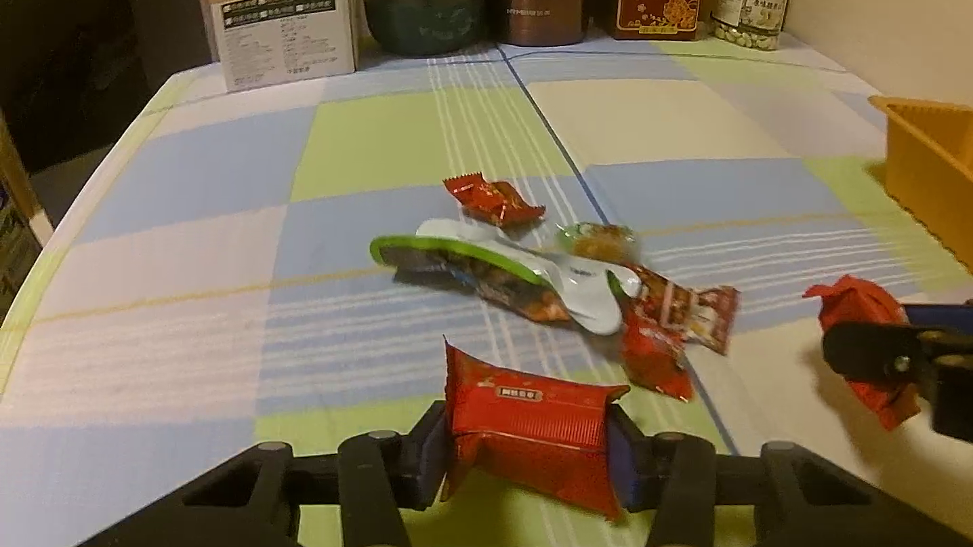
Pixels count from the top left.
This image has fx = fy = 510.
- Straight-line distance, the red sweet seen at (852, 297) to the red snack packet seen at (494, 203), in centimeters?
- 17.6 cm
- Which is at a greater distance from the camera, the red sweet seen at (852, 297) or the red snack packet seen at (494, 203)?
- The red snack packet
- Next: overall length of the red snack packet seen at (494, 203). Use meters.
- 0.055 m
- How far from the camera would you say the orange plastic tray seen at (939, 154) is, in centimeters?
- 23.5 cm
